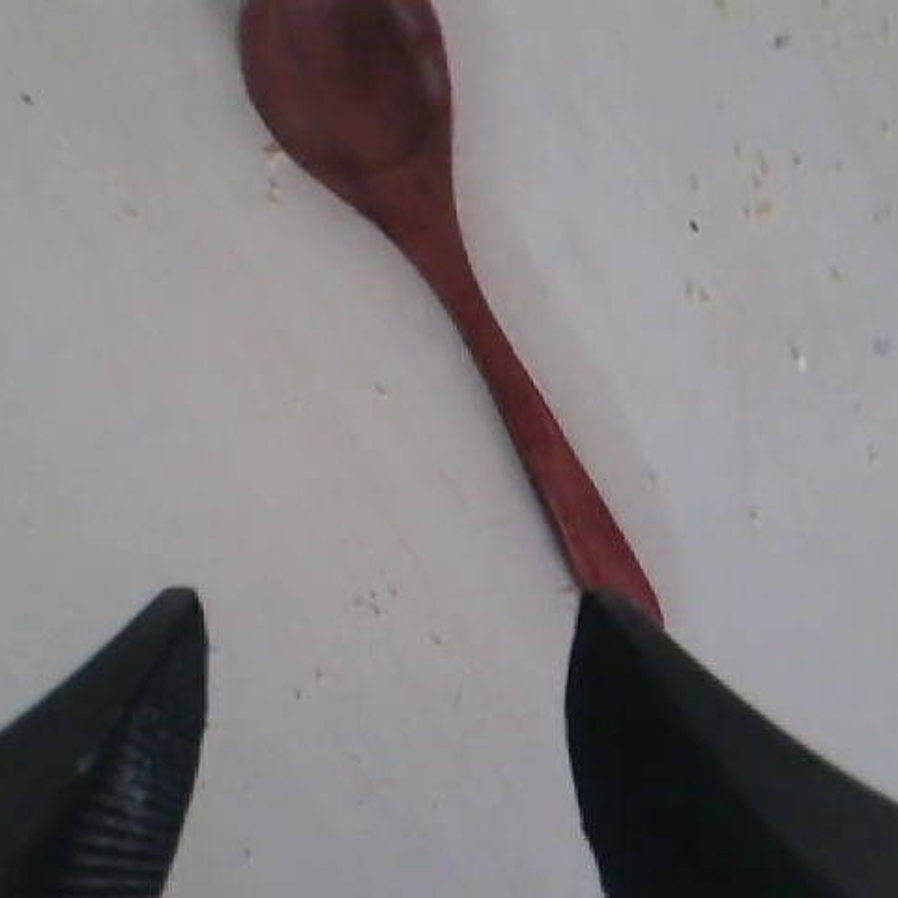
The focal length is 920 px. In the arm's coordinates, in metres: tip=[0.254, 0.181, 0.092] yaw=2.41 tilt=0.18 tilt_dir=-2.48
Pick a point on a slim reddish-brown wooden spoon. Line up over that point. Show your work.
Slim reddish-brown wooden spoon: at (347, 75)
Where the gripper would land: (376, 468)
Offset right in the image ≈ -0.009 m
Offset up in the image ≈ 0.088 m
Image right, in the arm's axes = (cos(yaw), sin(yaw)) = (cos(2.41), sin(2.41)) = (-0.744, 0.668)
Image up, in the arm's axes = (-sin(yaw), cos(yaw)) = (-0.668, -0.744)
Move = offset right · image right + offset up · image up = -0.009 · (-0.744, 0.668) + 0.088 · (-0.668, -0.744) = (-0.052, -0.071) m
New position = tip + move = (0.254, 0.181) + (-0.052, -0.071) = (0.202, 0.110) m
Distance to move = √((-0.052)² + (-0.071)²) = 0.088 m
Lined up before moving (within 0.02 m)? 0.088 ≥ 0.02, so no
